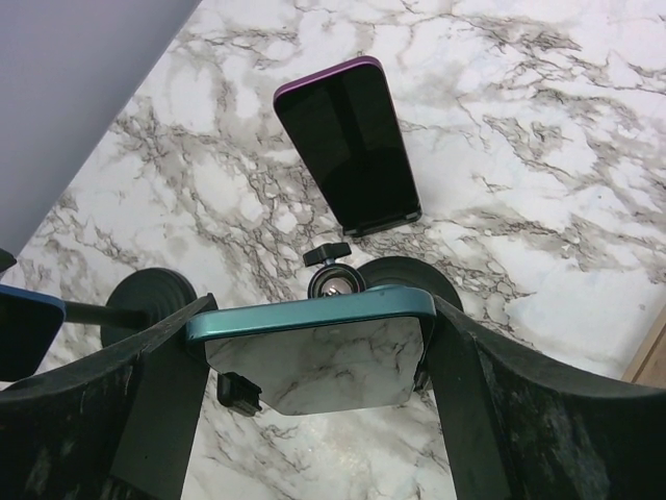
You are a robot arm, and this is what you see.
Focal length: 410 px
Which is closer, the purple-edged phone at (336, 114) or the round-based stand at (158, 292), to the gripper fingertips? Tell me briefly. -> Looks like the purple-edged phone.
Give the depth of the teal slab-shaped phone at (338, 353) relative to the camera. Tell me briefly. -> 13.5 cm or so.
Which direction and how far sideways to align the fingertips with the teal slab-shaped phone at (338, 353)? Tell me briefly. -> Should be 0.7 cm right.
